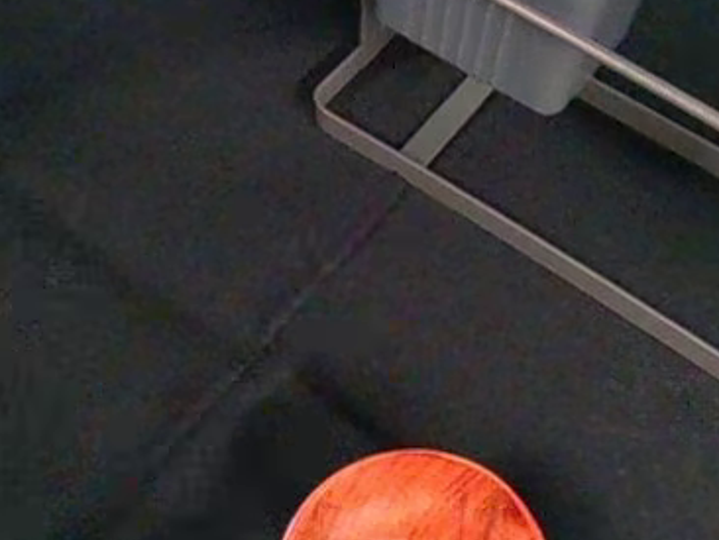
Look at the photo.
What is the distance between the camera and point x=606, y=458 (m)? approximately 0.20m
How far from point x=32, y=93 is point x=236, y=368 (m)? approximately 0.12m
If I drew a straight line from point x=22, y=215 to point x=664, y=417, how long would it be (m)? approximately 0.19m
Camera distance of point x=236, y=368 (m)? approximately 0.21m
How much distance separates the camera from point x=664, y=417 (m)? approximately 0.21m
what is distance of point x=291, y=268 to the camera
In m, please. approximately 0.23m
Please verify whether the lens is less than 0.62m from point x=32, y=93. (Y/N) Y
